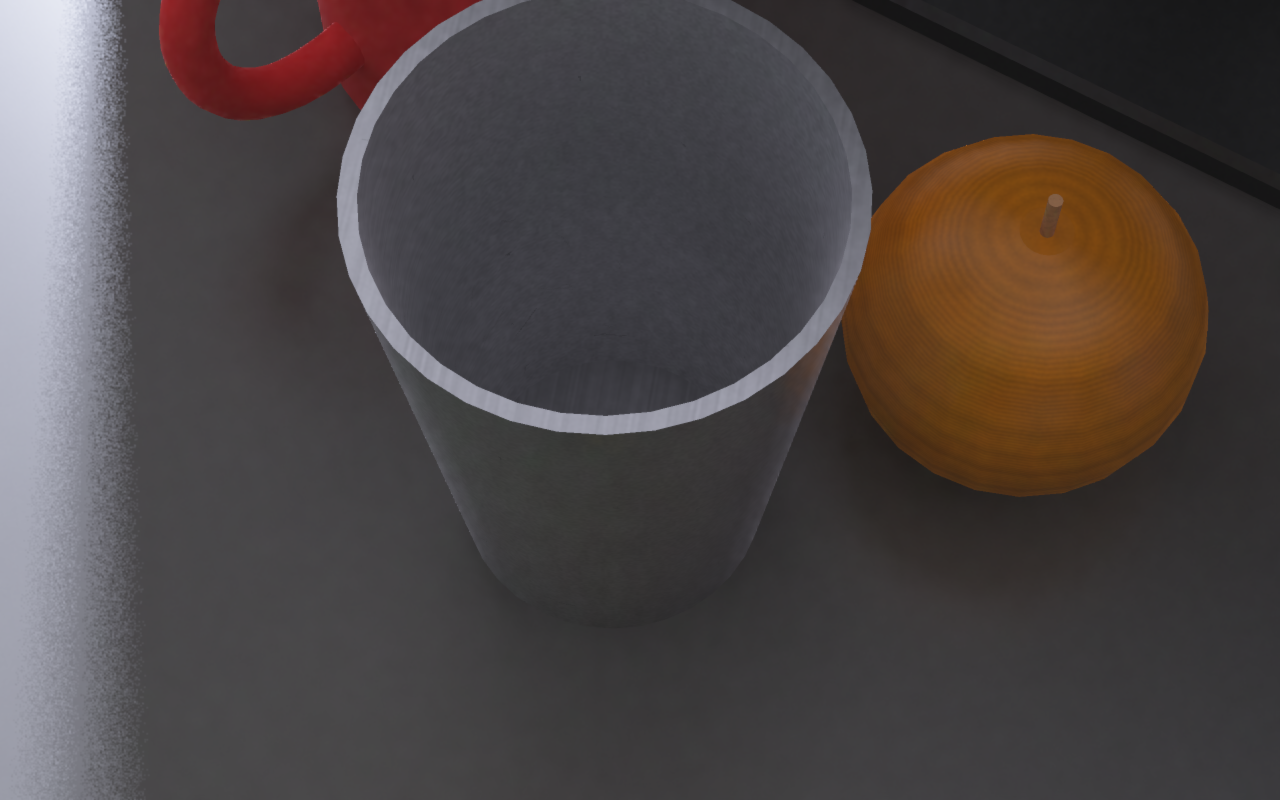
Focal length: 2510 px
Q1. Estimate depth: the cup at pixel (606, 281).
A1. 45.5 cm

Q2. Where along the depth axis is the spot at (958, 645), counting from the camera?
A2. 45.5 cm

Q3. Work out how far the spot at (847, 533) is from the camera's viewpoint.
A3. 46.5 cm

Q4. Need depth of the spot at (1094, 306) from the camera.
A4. 42.1 cm

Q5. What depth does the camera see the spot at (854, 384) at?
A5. 47.9 cm

